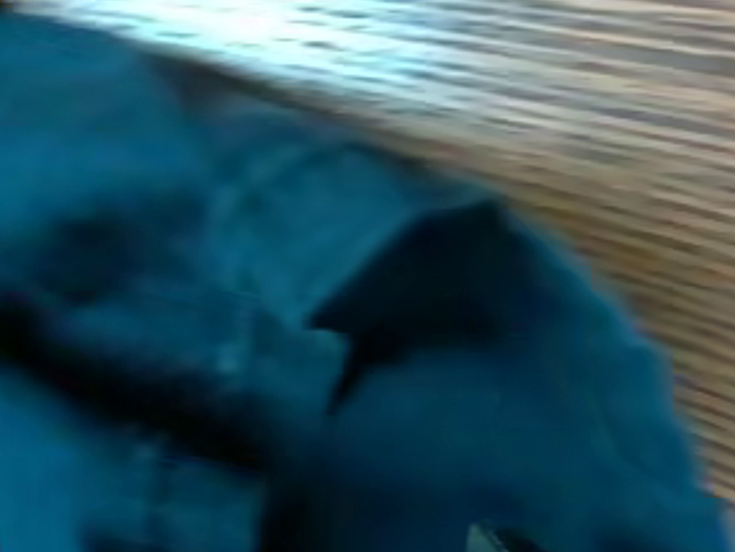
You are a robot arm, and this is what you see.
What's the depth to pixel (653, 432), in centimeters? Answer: Roughly 10.3 cm.
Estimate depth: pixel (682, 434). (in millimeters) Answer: Estimated at 103 mm.
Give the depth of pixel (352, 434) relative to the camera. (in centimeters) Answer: Somewhere near 11.7 cm.
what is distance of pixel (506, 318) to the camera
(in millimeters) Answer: The depth is 108 mm.
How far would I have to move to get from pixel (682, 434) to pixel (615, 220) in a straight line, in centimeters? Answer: They're about 2.6 cm apart.
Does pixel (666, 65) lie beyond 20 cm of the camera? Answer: no
